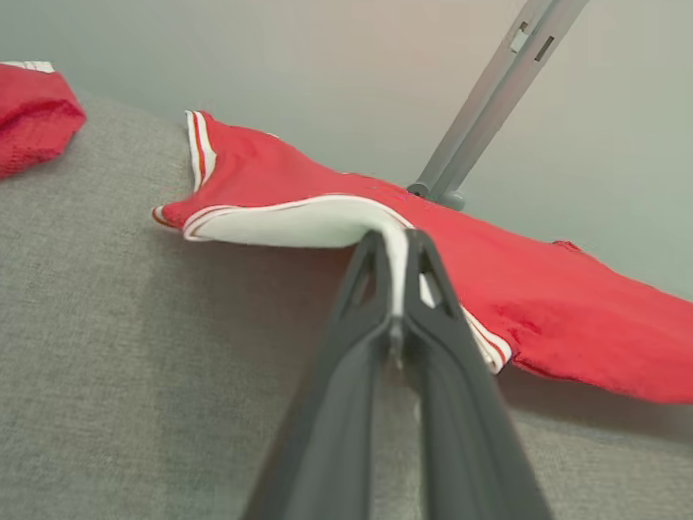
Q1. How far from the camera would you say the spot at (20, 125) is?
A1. It's roughly 25.6 cm from the lens.

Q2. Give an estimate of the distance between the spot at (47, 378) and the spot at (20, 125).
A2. Close to 14.9 cm.

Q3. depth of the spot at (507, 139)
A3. Close to 69.4 cm.

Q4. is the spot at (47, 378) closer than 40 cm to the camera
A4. Yes.

